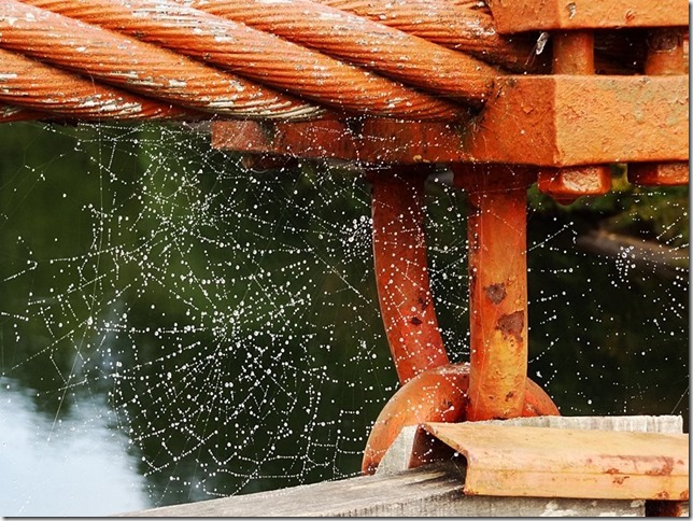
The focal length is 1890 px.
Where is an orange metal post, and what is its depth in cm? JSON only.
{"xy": [497, 286], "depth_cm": 86.9}
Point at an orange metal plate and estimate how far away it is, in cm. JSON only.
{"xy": [503, 127], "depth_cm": 79.2}
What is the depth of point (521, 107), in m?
0.784
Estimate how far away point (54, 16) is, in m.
0.694
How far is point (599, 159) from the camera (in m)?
0.784
